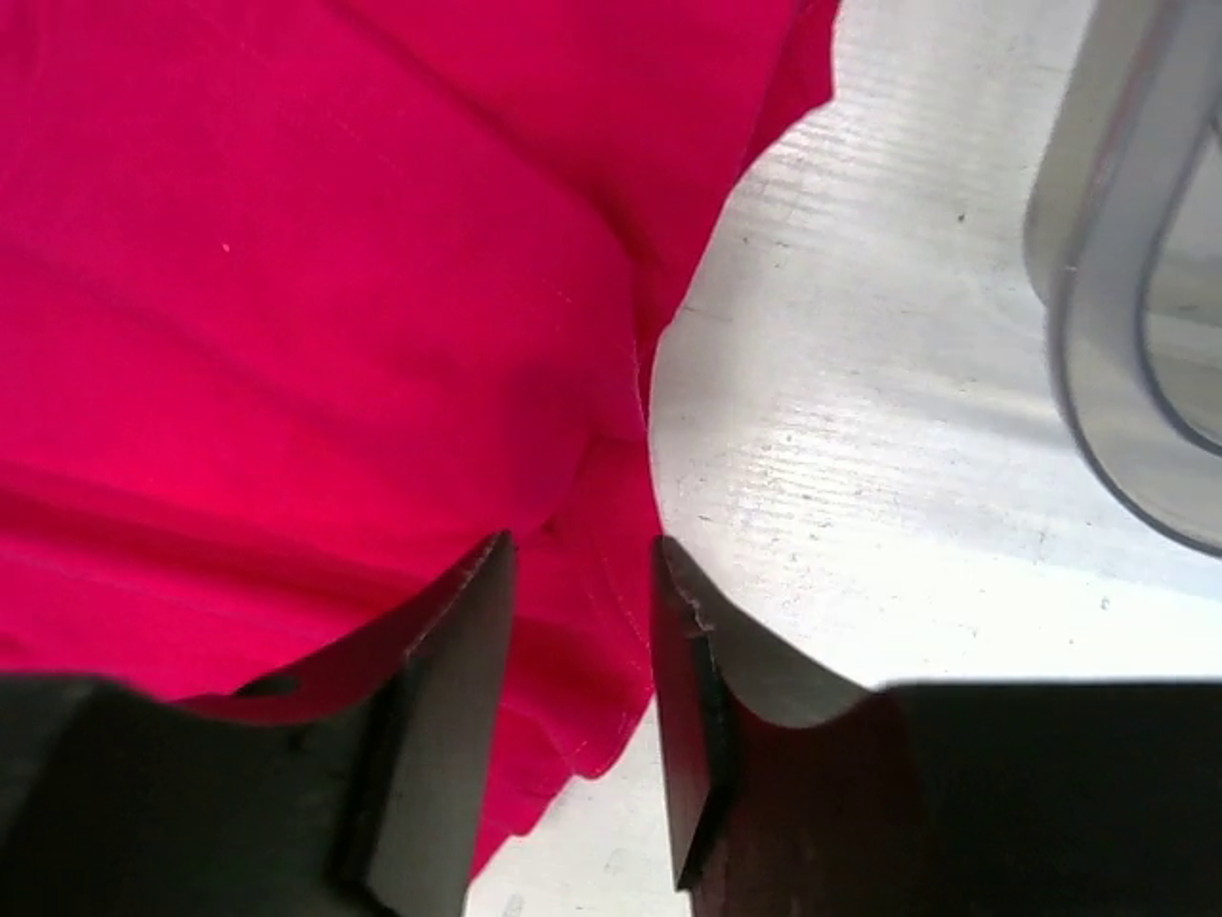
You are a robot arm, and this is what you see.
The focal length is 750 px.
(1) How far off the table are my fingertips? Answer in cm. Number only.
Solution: 6.7
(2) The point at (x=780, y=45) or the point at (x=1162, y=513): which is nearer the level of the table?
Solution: point at (x=780, y=45)
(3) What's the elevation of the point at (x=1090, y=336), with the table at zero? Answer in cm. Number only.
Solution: 8.3
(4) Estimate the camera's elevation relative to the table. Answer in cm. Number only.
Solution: 19.9
